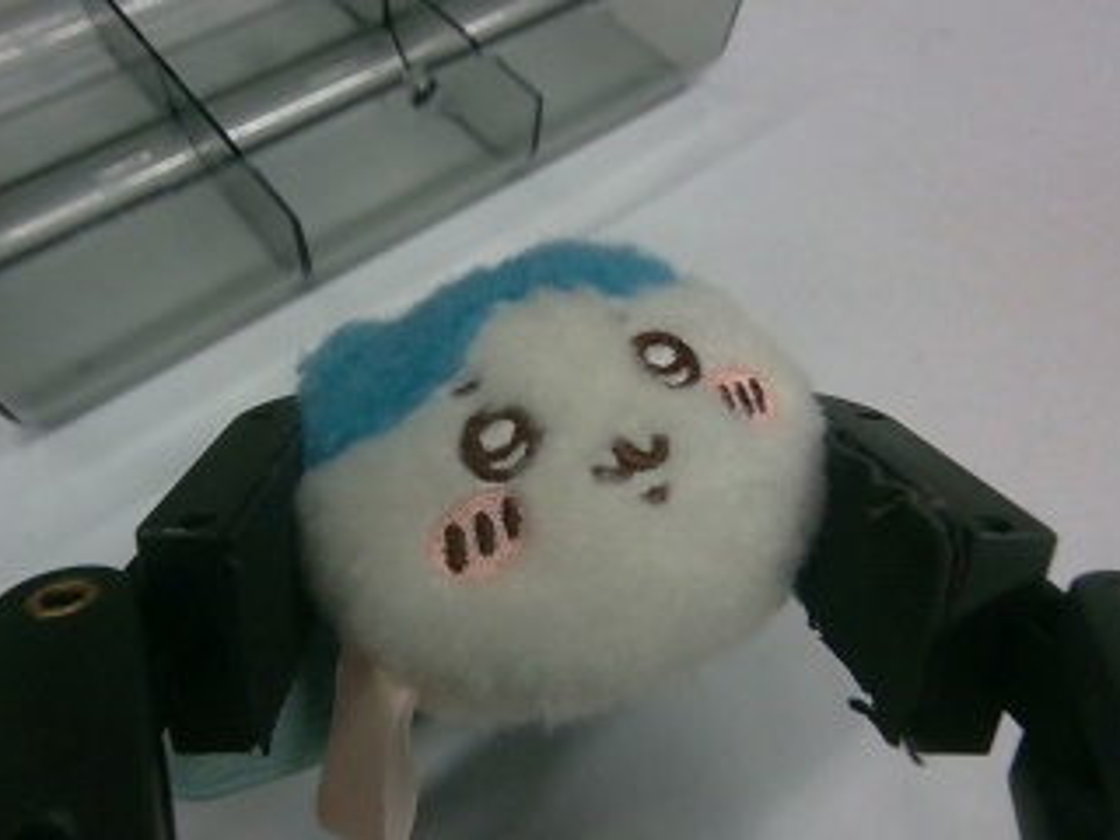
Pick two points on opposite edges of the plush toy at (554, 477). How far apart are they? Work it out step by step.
True size ≈ 5.1 cm
Edges: (326, 609), (778, 348)
Size in the image = √((778 - 326)² + (609 - 348)²) = 522 px
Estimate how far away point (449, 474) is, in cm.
6.7
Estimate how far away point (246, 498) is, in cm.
6.9
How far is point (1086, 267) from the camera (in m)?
0.17
